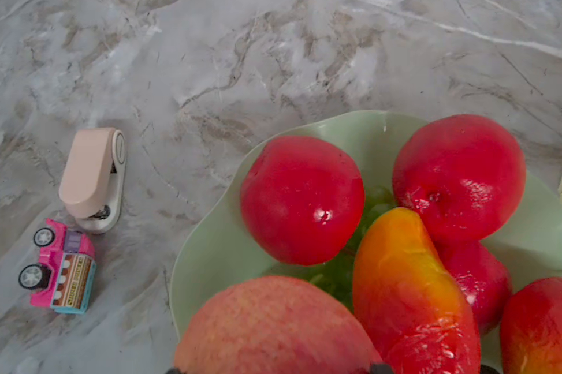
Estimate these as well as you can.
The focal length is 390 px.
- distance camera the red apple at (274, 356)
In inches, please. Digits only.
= 3.5
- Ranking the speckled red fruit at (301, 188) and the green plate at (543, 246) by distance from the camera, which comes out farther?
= green plate
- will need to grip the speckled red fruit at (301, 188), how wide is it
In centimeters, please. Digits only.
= 5.5
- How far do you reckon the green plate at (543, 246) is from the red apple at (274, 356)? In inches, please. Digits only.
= 7.7
